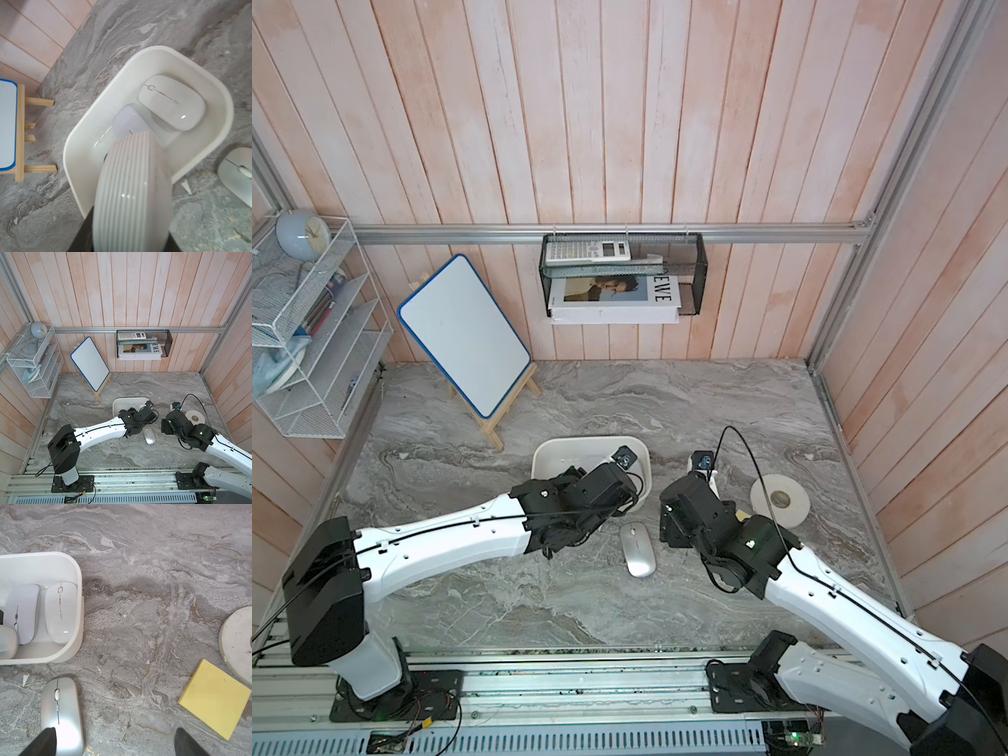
In this image, is the storage box at pixel (7, 557) less than 10 centimetres from the tips of the fingers? nope
